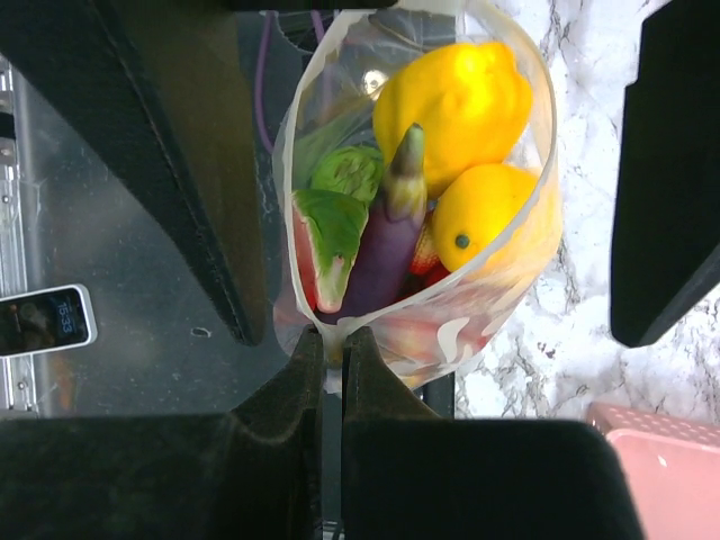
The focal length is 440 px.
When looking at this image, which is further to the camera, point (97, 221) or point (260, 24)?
point (97, 221)

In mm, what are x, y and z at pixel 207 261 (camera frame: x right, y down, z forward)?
(-29, -2, 83)

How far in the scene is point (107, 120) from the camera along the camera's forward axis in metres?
0.060

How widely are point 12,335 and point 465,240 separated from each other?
0.630 metres

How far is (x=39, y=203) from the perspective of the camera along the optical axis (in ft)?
1.819

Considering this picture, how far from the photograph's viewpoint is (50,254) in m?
0.557

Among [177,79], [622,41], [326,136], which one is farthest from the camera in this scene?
[622,41]

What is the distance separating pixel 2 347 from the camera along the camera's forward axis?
57.0 cm

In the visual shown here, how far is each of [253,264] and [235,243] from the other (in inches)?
0.55

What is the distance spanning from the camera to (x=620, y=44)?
1.302 ft

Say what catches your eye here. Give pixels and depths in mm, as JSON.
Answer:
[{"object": "purple eggplant", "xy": [388, 241], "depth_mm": 180}, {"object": "yellow lemon", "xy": [484, 214], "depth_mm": 194}]

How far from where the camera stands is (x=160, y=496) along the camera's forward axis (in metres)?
0.029

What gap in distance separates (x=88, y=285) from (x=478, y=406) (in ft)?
1.603

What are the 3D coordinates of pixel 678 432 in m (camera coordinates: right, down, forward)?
(0.266, 0.134, 0.367)

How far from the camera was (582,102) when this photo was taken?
1.338 feet

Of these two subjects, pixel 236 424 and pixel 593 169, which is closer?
pixel 236 424

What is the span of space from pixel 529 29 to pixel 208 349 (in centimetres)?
47.7

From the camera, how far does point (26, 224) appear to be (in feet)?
1.845
